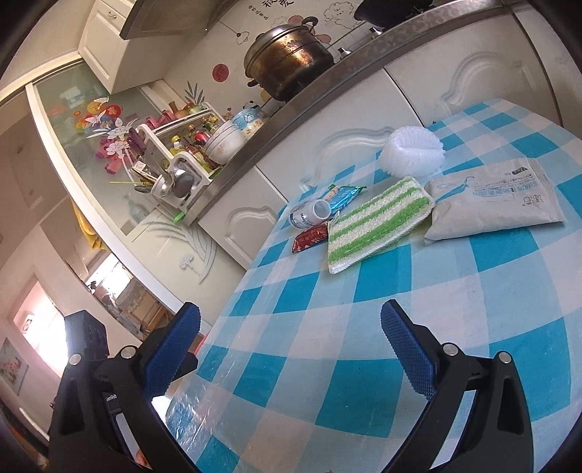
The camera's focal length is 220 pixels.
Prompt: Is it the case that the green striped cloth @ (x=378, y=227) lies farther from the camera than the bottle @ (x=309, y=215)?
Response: no

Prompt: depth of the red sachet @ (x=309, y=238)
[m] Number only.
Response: 0.323

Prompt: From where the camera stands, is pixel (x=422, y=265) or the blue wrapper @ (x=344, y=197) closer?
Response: pixel (x=422, y=265)

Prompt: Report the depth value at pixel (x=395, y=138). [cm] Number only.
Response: 22.7

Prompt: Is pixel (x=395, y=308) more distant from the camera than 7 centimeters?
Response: yes

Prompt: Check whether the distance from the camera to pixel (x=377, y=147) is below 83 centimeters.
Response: yes

